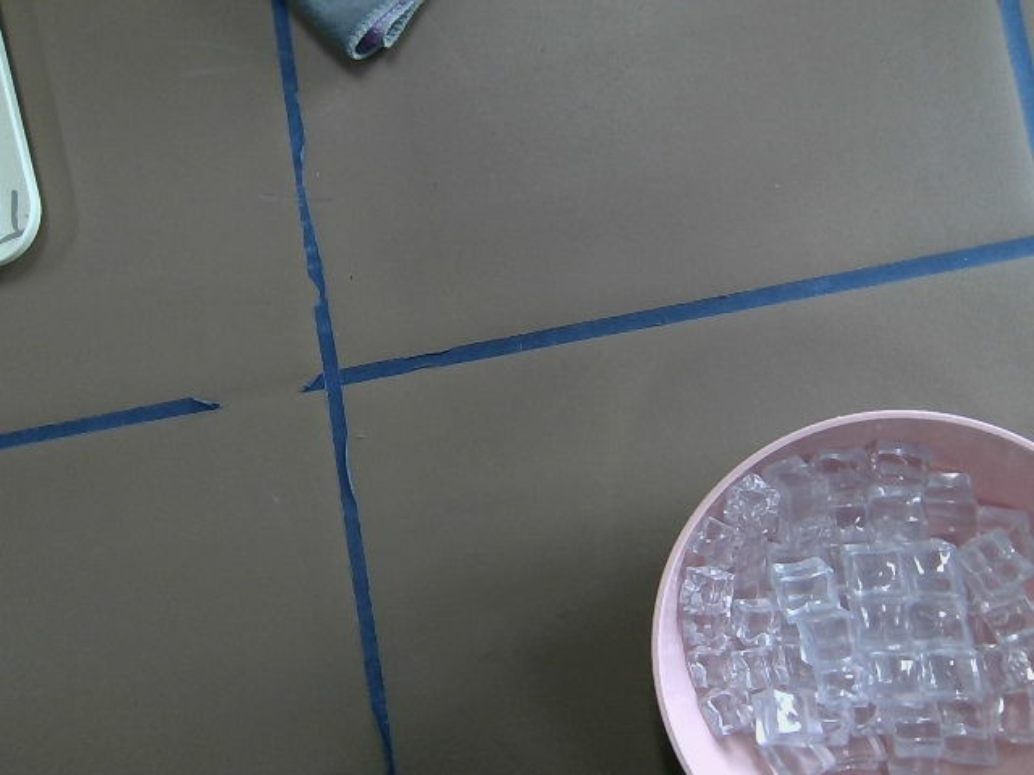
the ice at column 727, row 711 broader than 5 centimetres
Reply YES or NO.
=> NO
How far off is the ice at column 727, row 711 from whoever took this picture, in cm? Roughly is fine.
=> Around 35 centimetres.
